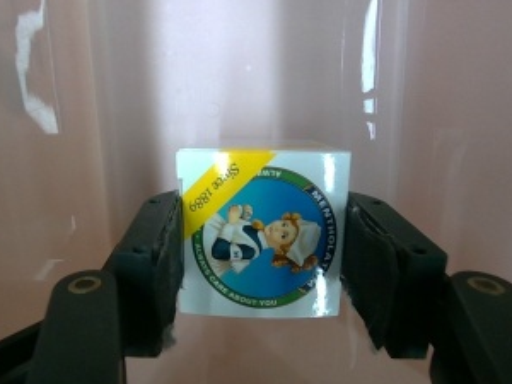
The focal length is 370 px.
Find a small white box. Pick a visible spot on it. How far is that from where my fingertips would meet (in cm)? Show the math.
Where the fingertips would meet: pixel (257, 219), depth ~ 11.2 cm
Small white box: pixel (265, 195), depth ~ 8.3 cm
Forward = object depth - fingertip depth = 8.3 - 11.2 = -2.9 cm
Right of the fingertips ~ 0.0 cm
Down from the fingertips ~ -0.7 cm
Straight-line distance = sqrt(forward**2 + right**2 + down**2) = sqrt((-2.9)**2 + 0.0**2 + (-0.7)**2) = 3.0 cm
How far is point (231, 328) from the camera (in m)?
0.20
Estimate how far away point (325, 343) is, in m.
0.20
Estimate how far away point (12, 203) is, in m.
0.19
